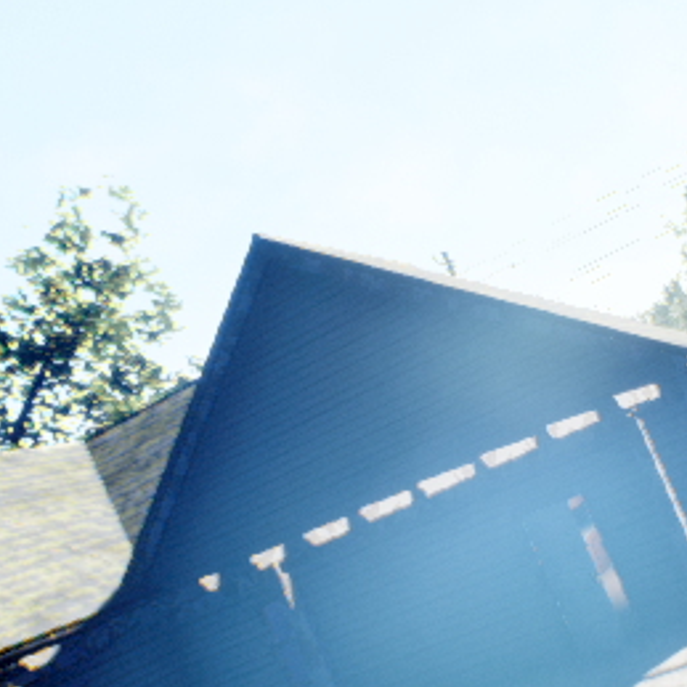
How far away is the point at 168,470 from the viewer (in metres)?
14.9

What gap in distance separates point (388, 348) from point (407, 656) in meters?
4.89

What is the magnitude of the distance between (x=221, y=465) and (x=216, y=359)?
1.88 meters

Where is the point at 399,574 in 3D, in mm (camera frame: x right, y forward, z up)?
(929, 13316, -3695)

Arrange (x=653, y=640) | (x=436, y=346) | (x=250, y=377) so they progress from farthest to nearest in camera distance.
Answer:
(x=250, y=377), (x=436, y=346), (x=653, y=640)

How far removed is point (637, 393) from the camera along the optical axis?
9.32 metres

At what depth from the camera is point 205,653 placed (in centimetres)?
1517

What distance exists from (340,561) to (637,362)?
5.81 meters

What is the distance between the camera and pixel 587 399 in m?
11.8

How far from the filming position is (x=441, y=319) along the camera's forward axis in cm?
1295

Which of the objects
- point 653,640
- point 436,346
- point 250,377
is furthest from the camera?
point 250,377

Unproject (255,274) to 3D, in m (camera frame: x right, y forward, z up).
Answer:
(-1.24, 14.10, 1.01)

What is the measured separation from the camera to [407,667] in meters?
13.2

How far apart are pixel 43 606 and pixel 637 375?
9850 mm

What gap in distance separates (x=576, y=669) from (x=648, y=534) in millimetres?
2143

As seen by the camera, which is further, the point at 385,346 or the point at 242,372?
the point at 242,372

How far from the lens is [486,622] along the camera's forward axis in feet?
41.3

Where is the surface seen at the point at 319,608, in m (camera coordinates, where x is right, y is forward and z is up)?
(-0.32, 14.04, -4.40)

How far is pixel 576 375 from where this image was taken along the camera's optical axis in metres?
11.9

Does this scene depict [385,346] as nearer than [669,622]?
No

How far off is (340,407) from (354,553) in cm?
236

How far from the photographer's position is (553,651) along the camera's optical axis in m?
12.0

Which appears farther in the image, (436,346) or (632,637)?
(436,346)
